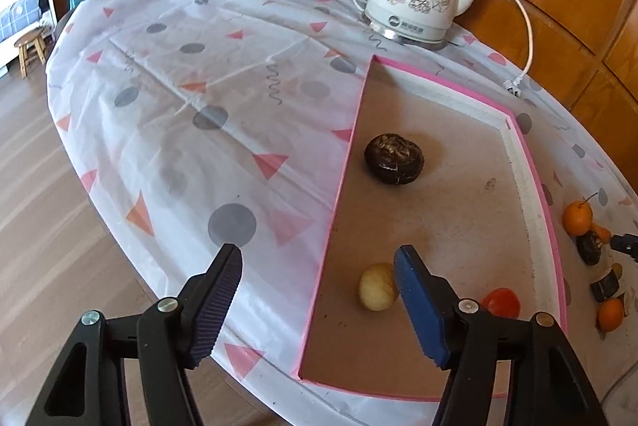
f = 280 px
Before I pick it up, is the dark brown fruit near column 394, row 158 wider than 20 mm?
Yes.
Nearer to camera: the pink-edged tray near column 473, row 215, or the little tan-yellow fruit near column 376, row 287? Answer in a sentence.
Between the little tan-yellow fruit near column 376, row 287 and the pink-edged tray near column 473, row 215, the nearer to the camera turns out to be the little tan-yellow fruit.
